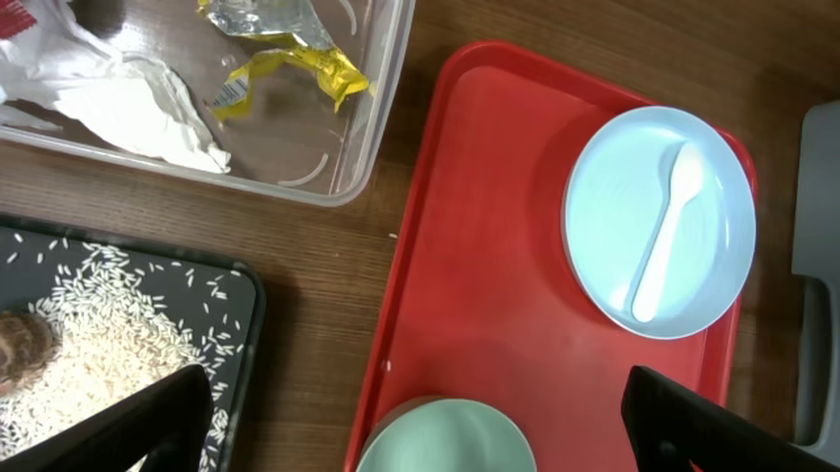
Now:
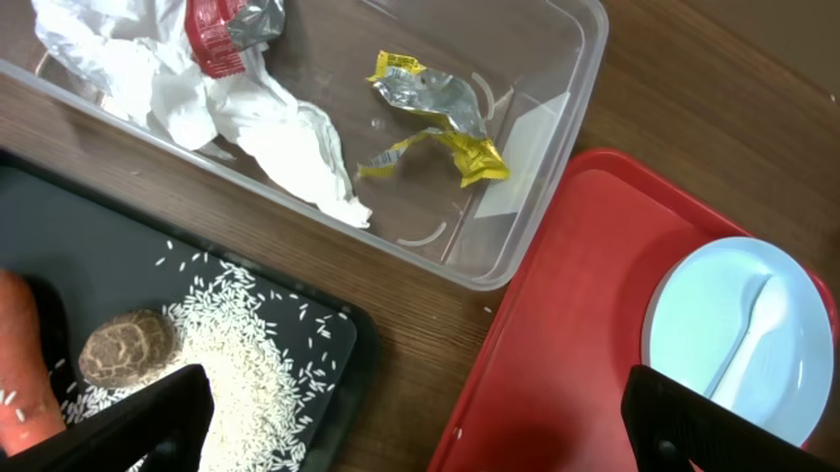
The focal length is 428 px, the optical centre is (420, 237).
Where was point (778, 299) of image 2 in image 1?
[695, 164]
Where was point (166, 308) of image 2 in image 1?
[32, 305]
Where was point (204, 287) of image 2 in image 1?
[71, 275]
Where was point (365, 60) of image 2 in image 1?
out of view
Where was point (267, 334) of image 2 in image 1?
[155, 309]
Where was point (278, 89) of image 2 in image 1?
[96, 42]
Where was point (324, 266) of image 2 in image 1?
[204, 226]
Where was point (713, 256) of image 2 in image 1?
[621, 133]
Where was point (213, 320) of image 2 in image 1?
[90, 307]
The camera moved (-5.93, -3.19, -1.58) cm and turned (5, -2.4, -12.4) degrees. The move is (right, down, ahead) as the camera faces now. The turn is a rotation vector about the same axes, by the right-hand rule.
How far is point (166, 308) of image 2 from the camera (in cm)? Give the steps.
In image 1: (32, 305)
Lens distortion: small
With the camera's turn undone = (32, 305) rotated by (-5, 2.4, 12.4) degrees = (51, 259)
Parallax in x = 51 - 166 = -115 px
Pixels from centre = 51 - 420 = -369 px
Depth = (focal length * move right - pixels from centre * move ahead) / parallax = (428 * (-5.93) - (-369) * (-1.58)) / (-115) = (-2538.04 - 583.02) / (-115) = -3121.06 / (-115) = 27.1 cm
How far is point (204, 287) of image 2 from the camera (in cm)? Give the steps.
In image 1: (71, 275)
Lens distortion: small
With the camera's turn undone = (71, 275) rotated by (-5, 2.4, 12.4) degrees = (95, 239)
Parallax in x = 95 - 204 = -109 px
Pixels from centre = 95 - 420 = -325 px
Depth = (focal length * move right - pixels from centre * move ahead) / parallax = (428 * (-5.93) - (-325) * (-1.58)) / (-109) = (-2538.04 - 513.5) / (-109) = -3051.54 / (-109) = 28.0 cm
